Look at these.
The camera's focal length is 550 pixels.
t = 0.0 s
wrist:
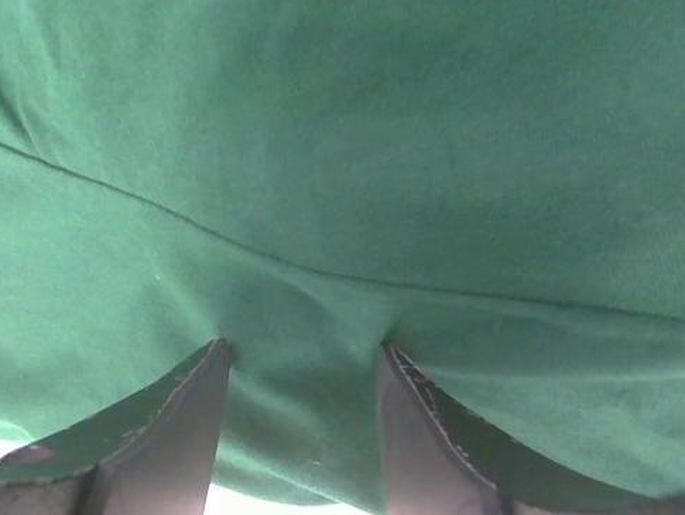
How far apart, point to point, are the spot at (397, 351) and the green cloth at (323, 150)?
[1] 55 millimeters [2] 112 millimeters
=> 1
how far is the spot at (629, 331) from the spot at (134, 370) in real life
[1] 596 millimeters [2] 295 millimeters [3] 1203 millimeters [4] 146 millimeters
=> 4
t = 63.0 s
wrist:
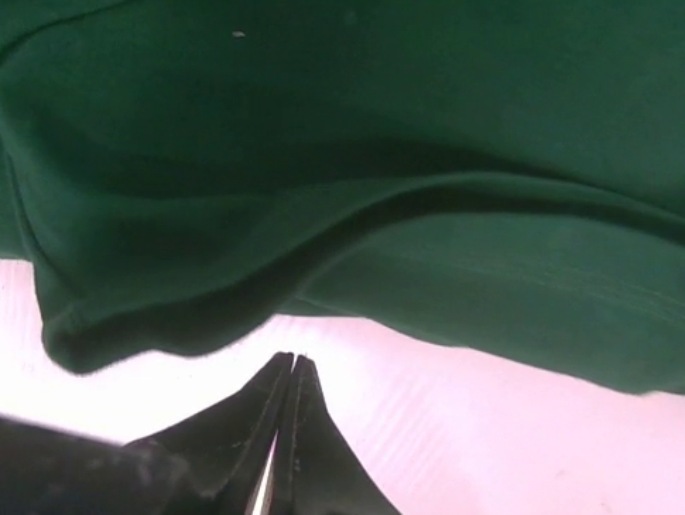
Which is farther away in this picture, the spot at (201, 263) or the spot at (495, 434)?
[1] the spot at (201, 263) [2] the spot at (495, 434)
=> 2
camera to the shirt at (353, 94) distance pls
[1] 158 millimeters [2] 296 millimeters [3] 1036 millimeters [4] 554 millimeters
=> 1
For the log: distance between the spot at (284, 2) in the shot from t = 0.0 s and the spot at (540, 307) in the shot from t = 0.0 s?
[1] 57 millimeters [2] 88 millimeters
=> 2
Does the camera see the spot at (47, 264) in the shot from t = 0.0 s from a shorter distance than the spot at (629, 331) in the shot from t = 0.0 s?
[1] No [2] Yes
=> 1
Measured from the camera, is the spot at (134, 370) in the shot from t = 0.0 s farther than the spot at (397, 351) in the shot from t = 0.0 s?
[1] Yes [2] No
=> 1
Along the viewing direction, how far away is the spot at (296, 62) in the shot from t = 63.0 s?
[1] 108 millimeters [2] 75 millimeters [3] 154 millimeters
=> 3
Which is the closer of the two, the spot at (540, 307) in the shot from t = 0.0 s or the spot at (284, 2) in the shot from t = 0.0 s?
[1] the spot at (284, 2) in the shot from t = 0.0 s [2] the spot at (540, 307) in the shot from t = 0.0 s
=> 1
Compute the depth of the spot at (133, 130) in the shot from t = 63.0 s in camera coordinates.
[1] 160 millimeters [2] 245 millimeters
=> 1
